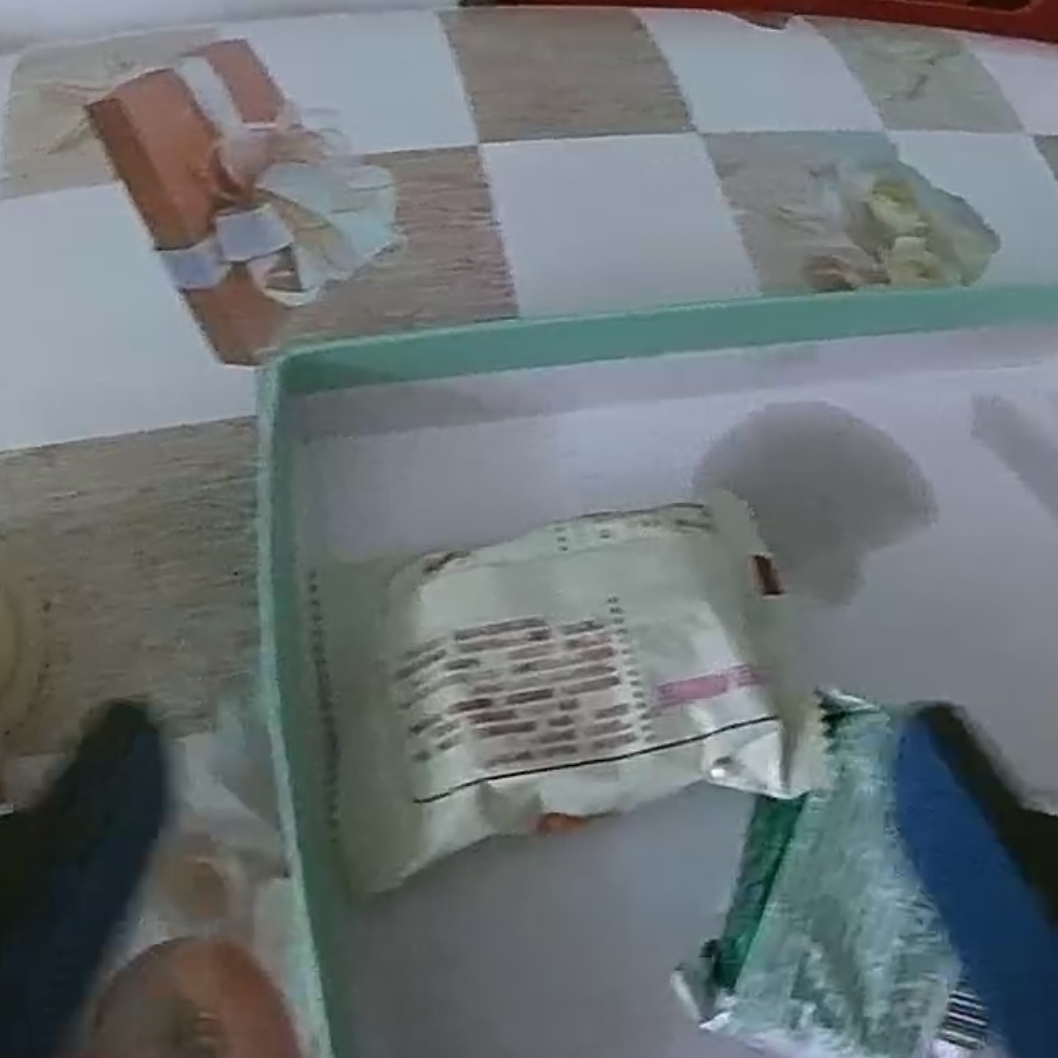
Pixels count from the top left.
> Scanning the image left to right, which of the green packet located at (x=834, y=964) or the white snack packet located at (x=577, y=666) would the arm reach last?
The green packet.
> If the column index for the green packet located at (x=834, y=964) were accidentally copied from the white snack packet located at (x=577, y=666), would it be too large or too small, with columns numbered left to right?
Too small.
